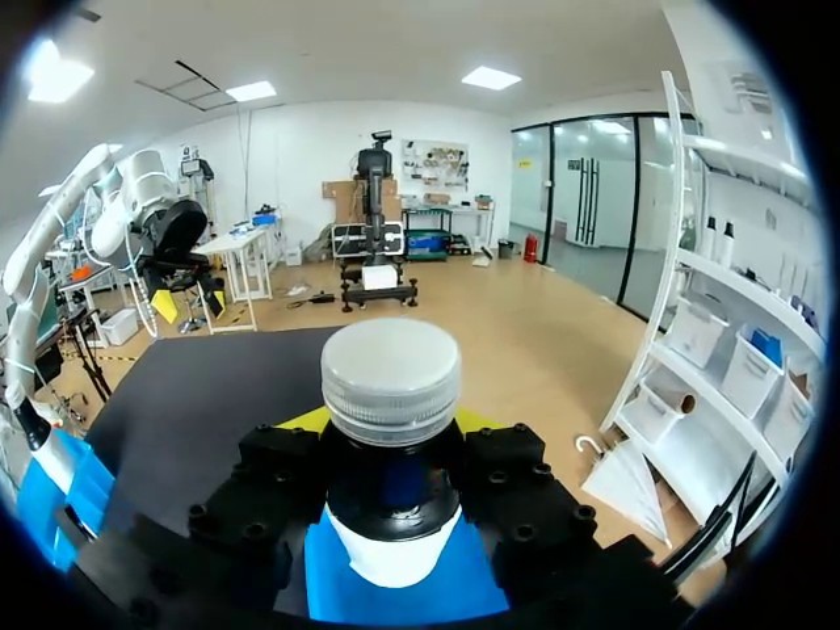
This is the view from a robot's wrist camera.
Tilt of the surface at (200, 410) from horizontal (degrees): 0 degrees
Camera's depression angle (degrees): 27 degrees
